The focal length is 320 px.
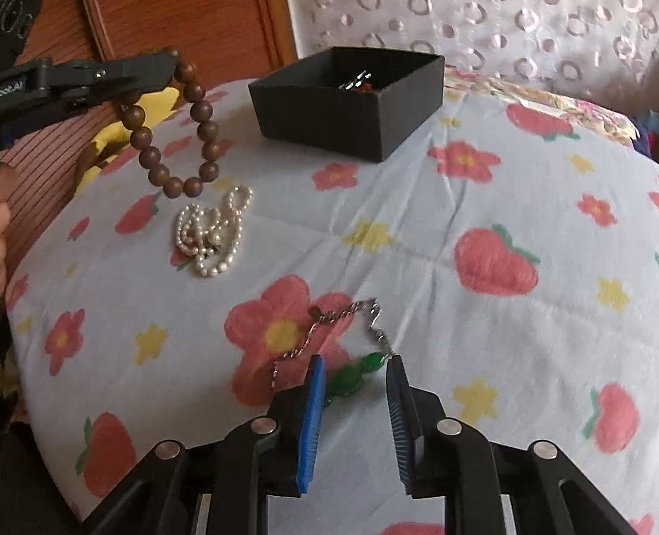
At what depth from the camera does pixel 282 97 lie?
0.226 metres

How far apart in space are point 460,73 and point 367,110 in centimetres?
122.5

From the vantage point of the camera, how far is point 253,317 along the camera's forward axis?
6.24 inches

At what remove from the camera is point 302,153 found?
0.824 ft

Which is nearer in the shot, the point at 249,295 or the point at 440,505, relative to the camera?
the point at 440,505

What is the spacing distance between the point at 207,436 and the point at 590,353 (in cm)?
18.7

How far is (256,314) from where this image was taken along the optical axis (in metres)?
0.160

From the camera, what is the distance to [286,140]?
0.873ft

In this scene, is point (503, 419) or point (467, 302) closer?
point (503, 419)

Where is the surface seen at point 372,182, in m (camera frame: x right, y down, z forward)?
(0.028, -0.059, 0.212)

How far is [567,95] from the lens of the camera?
131.7cm

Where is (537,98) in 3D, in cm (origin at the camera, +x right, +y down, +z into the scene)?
(75.1, -64.7, 87.1)

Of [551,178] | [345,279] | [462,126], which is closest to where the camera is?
[345,279]

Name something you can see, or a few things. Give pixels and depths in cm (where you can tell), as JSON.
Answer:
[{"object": "bedspread", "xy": [487, 229], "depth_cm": 17.1}, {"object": "white pearl necklace", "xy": [210, 234]}]

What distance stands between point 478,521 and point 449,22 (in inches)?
84.22

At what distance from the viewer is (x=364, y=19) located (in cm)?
159.6

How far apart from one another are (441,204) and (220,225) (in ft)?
0.473

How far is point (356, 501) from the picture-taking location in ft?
0.319
